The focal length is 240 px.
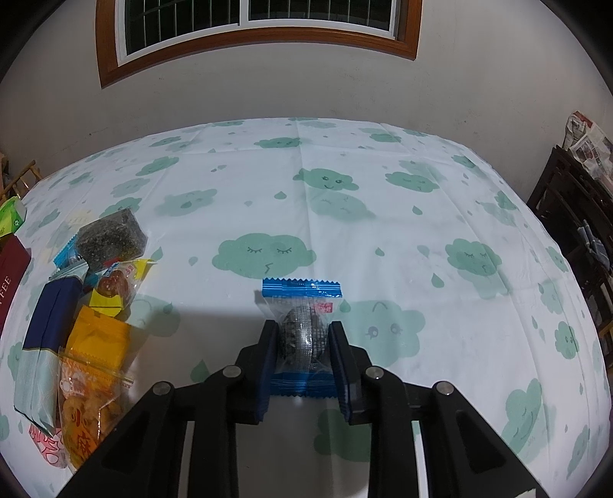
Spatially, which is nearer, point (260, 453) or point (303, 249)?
point (260, 453)

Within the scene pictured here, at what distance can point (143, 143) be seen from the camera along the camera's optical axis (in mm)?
347

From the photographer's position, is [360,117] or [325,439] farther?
[360,117]

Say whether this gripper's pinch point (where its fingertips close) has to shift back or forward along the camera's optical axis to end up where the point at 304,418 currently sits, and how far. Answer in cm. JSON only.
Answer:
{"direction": "back", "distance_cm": 3.0}

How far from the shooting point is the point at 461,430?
4.6cm

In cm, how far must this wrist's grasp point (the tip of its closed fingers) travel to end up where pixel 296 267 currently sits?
4.7

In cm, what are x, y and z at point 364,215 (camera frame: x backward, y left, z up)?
(-20.0, -5.5, 4.4)

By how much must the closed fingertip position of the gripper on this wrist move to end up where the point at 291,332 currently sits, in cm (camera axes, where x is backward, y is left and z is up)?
(2.3, 0.6, 0.5)

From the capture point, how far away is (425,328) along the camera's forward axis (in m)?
0.132

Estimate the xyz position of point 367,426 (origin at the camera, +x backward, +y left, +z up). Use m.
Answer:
(-0.096, -0.033, -0.082)

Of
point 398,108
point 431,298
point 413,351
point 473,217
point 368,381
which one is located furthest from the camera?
point 398,108

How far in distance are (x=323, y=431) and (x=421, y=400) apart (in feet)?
0.184

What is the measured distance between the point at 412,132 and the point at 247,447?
542 mm

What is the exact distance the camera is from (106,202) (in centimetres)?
21.8

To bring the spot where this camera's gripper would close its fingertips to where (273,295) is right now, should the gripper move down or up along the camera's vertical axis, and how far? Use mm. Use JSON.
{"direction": "up", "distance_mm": 21}

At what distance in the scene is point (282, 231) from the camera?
182 mm

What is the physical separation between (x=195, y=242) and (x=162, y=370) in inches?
3.99

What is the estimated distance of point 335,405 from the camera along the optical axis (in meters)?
0.104

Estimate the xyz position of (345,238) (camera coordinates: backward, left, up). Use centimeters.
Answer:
(-18.0, -3.3, 2.0)

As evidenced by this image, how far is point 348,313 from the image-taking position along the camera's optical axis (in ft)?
0.457

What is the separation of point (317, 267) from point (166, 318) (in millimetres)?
107

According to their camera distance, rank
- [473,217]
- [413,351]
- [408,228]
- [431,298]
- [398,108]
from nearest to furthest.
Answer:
[413,351] < [431,298] < [408,228] < [473,217] < [398,108]

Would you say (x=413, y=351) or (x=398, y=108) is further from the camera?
(x=398, y=108)

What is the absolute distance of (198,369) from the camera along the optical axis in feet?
0.371

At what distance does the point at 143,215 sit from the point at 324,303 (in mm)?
200

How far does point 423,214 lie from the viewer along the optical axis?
207 millimetres

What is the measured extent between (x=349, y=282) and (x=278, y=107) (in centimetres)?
103.0
